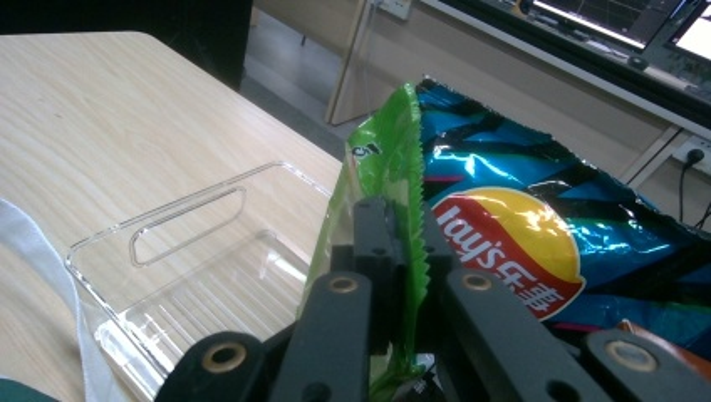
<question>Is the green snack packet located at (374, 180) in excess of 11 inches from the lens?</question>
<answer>No</answer>
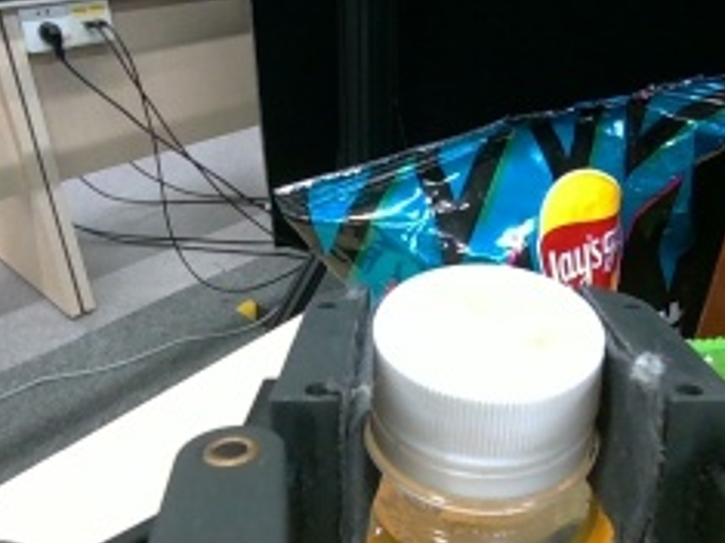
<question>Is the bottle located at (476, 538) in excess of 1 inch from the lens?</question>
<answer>Yes</answer>
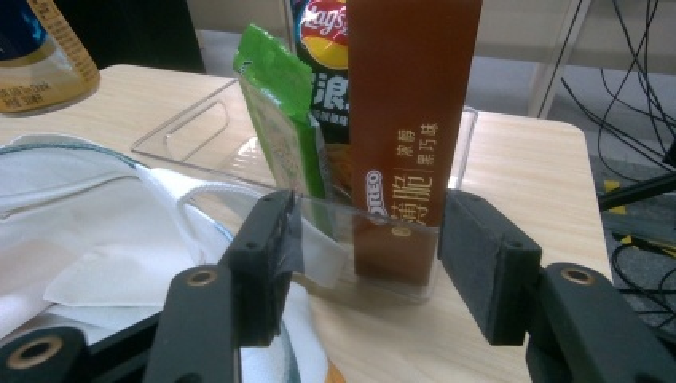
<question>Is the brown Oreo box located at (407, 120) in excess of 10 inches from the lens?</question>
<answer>No</answer>
